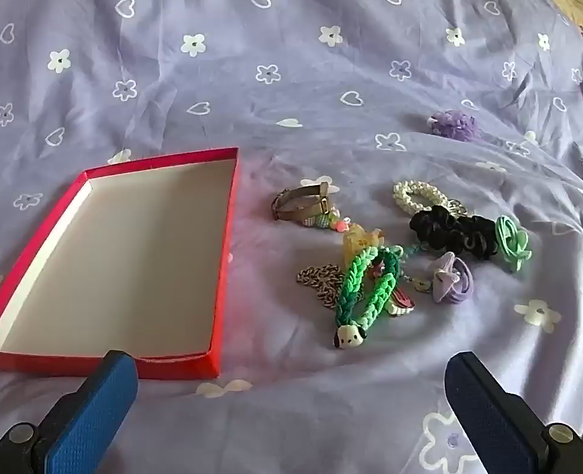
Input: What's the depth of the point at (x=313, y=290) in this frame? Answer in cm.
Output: From where the picture was taken, the point at (x=313, y=290) is about 28.8cm away.
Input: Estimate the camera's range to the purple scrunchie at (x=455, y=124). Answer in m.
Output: In camera coordinates, the purple scrunchie at (x=455, y=124) has a depth of 0.493m.
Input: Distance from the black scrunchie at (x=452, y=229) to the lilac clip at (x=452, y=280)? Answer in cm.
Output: Measured point to point, the lilac clip at (x=452, y=280) and the black scrunchie at (x=452, y=229) are 7.4cm apart.
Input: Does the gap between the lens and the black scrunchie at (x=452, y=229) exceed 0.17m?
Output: yes
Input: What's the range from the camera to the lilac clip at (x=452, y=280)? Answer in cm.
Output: The camera is separated from the lilac clip at (x=452, y=280) by 25.7cm.
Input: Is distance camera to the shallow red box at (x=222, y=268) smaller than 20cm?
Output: no
